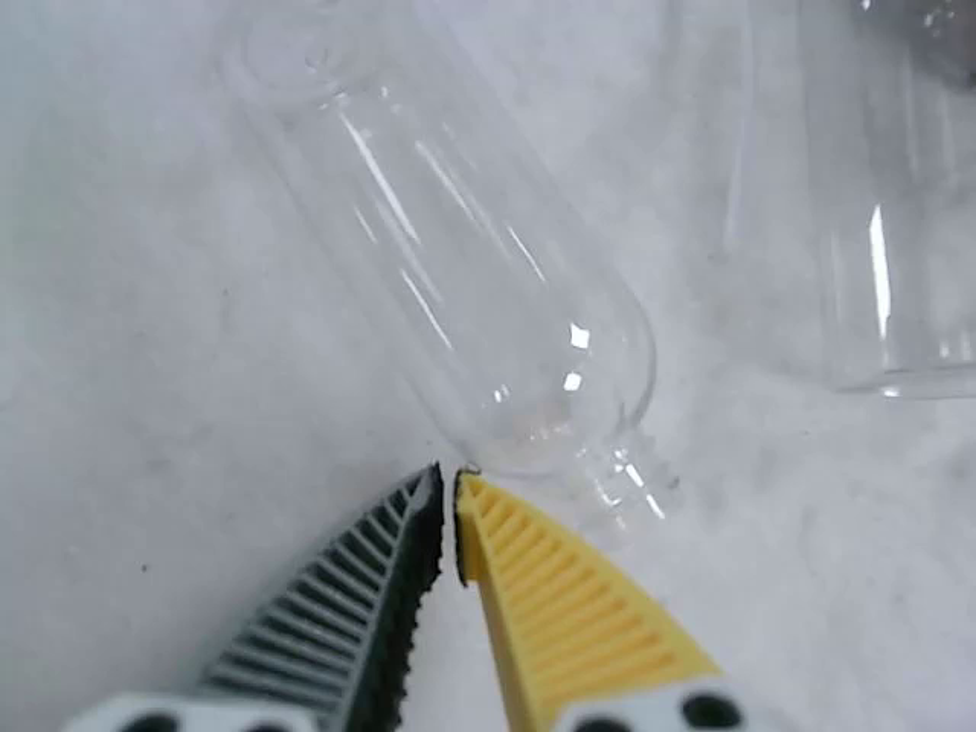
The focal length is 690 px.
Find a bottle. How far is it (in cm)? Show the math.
Position in the image: (516, 334)
Edge pixels: (367, 315), (555, 190)
Apparent span = √((555 − 367)² + (315 − 190)²) = 226 px
Physical span ≈ 5.8 cm
Depth = focal length × physical span ÷ apparent span = 690 × 5.8 ÷ 226 = 17.7 cm
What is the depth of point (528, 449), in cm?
16.7
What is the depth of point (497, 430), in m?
0.17
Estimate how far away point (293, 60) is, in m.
0.18
